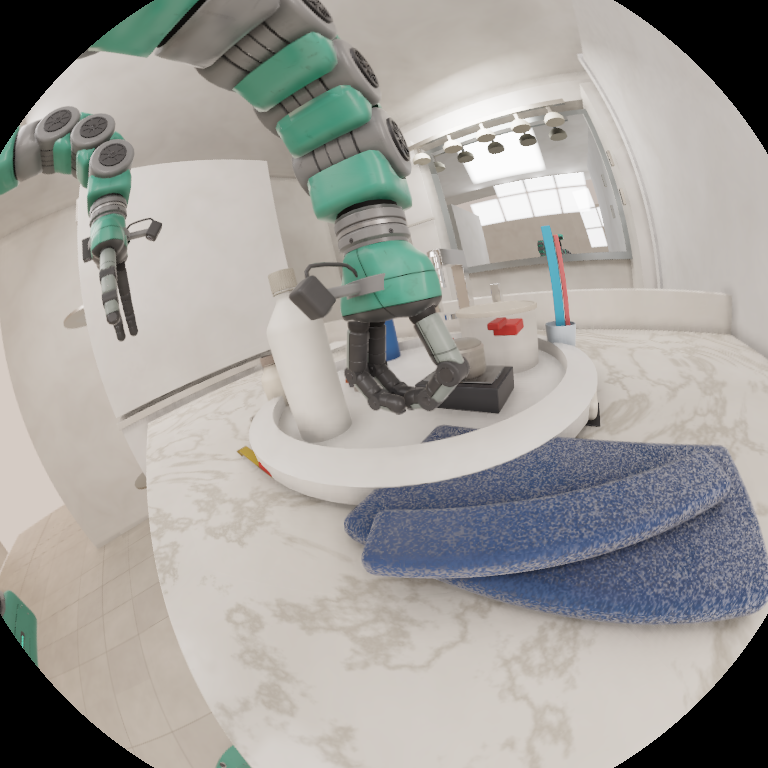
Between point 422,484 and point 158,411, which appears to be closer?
point 422,484

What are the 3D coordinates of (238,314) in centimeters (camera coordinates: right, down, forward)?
(-69.9, -33.4, 113.8)

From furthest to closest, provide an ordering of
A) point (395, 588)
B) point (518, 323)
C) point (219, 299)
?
point (219, 299), point (518, 323), point (395, 588)

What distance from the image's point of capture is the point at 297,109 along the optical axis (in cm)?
11.8

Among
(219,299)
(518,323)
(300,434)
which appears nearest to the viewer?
(518,323)

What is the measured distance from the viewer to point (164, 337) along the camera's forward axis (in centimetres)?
87.4

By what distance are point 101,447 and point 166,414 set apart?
49.96 inches

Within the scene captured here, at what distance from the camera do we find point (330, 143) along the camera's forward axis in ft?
0.477

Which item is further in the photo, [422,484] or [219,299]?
[219,299]

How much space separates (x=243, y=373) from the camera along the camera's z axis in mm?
1181

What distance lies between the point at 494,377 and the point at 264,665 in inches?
15.55

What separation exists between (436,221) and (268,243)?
1.279m

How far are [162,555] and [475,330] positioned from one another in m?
0.576

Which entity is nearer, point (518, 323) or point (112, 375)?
point (518, 323)

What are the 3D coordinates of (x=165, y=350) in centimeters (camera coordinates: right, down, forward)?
(-93.3, -14.3, 88.3)

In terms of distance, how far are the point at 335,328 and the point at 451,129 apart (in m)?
1.734

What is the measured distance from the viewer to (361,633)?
0.406ft

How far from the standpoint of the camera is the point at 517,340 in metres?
0.424

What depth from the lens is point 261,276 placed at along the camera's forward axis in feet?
3.963

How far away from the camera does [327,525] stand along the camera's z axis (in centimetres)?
23.4

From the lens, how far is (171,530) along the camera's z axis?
23.6cm

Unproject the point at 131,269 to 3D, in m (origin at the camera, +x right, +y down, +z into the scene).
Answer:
(-1.068, -0.484, 0.708)

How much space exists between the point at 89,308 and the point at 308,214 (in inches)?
98.00
